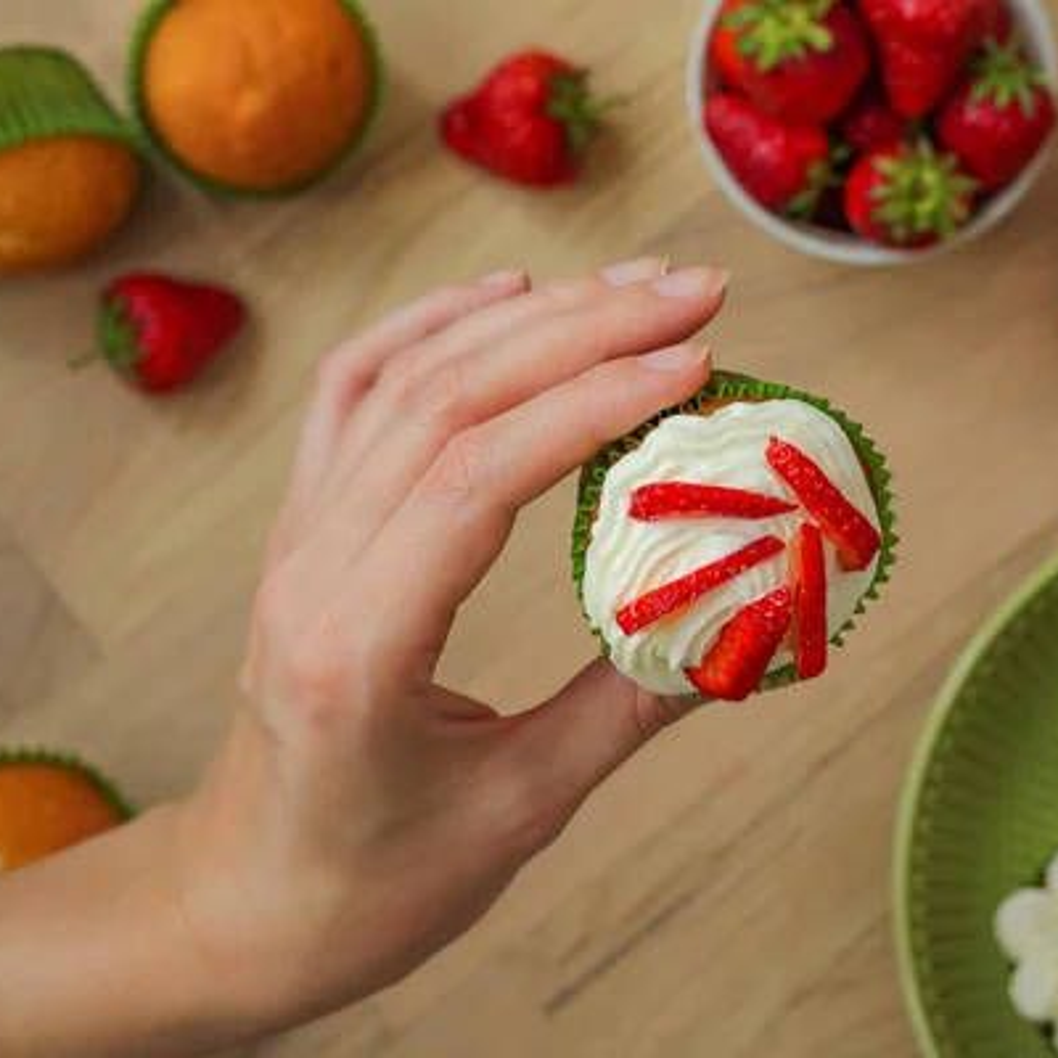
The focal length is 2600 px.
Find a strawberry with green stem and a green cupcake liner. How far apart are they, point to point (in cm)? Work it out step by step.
Strawberry with green stem: at (527, 120), depth ≈ 65.8 cm
Green cupcake liner: at (691, 408), depth ≈ 53.6 cm
Offset in the image plane ≈ 9.0 cm
Depth offset = 65.8 − 53.6 = 12.2 cm
Straight-line distance = √(offset in the image plane² + depth offset²) = √(9.0² + 12.2²) = 15.2 cm
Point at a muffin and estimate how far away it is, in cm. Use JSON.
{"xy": [731, 540], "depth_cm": 50.4}
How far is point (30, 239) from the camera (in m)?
0.656
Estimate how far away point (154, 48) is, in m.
0.661
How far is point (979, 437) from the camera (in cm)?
66.6
